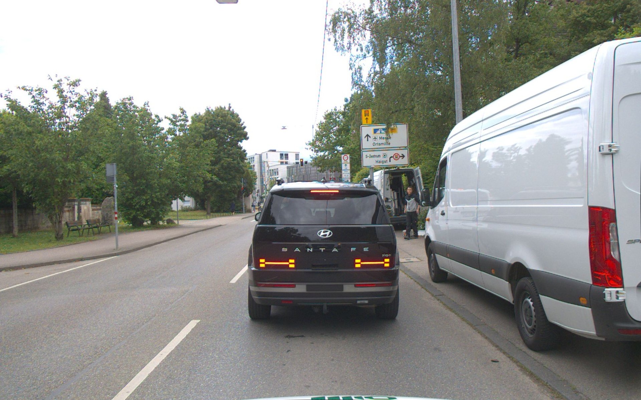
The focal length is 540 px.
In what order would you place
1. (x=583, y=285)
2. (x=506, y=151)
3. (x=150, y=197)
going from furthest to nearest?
(x=150, y=197), (x=506, y=151), (x=583, y=285)

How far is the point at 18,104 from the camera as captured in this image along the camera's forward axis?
21.2 metres

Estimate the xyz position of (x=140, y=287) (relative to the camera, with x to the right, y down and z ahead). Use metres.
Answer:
(-3.38, 1.59, 9.84)

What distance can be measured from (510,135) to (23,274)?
12687mm

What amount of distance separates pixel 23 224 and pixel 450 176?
97.6 ft

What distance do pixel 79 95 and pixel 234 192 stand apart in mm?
49392

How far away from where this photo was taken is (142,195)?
3341 cm

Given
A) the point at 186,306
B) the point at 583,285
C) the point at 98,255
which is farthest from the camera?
the point at 98,255

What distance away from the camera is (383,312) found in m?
6.68

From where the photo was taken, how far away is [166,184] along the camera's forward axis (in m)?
32.0

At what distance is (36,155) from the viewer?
2146 centimetres

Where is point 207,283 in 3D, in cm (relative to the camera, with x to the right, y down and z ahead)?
(-221, 153, 1002)

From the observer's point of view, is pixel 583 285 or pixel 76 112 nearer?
pixel 583 285

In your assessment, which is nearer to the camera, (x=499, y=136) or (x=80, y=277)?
(x=499, y=136)

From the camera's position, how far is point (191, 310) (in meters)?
7.36

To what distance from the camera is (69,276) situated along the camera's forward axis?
12713 mm

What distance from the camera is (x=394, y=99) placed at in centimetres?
2231

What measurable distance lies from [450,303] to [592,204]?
3955 mm

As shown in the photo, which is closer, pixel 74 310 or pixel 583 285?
pixel 583 285

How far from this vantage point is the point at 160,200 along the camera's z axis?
3317 cm

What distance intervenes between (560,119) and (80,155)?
71.2 ft

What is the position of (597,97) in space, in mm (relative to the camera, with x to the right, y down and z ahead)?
(2077, -724, 4121)

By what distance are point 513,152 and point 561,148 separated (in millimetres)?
1084
